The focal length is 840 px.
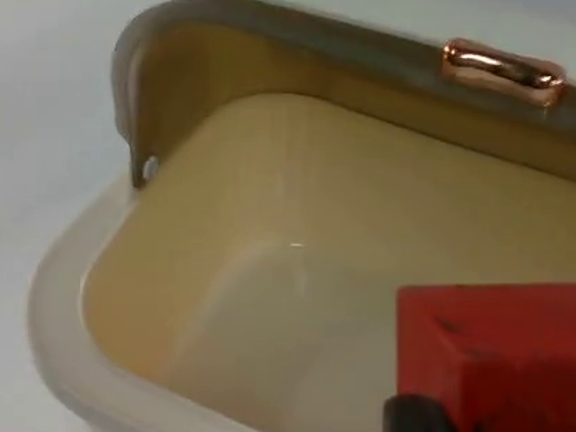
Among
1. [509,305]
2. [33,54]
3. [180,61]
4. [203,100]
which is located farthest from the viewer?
[33,54]

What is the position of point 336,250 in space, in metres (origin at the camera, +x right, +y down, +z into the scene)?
(0.032, 0.023, 0.558)

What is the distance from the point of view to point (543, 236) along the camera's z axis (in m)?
0.477

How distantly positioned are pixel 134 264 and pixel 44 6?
457 millimetres

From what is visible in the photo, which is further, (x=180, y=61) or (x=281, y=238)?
(x=281, y=238)

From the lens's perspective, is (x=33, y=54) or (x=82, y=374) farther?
(x=33, y=54)

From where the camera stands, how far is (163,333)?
0.490m

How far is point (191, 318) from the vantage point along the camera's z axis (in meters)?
0.518

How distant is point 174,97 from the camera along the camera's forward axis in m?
0.442

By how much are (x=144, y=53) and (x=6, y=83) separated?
355 millimetres

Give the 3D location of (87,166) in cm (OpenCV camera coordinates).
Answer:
(-15.1, -3.7, 63.8)

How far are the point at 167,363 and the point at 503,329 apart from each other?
0.392m

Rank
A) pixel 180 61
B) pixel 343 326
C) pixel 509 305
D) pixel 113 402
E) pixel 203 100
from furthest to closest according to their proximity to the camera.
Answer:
pixel 343 326 > pixel 203 100 > pixel 180 61 > pixel 113 402 > pixel 509 305

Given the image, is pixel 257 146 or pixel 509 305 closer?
pixel 509 305

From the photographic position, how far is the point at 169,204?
45.5 centimetres

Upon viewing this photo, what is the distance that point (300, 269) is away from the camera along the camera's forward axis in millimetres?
558

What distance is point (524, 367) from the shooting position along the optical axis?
106 millimetres

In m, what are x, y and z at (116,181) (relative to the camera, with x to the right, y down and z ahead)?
(-0.087, -0.017, 0.428)

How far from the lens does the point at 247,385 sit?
0.491 metres

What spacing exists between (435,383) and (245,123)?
1.297 ft

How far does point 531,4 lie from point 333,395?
0.301 metres

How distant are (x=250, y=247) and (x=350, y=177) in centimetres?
8.4

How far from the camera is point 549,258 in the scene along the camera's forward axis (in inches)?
18.95
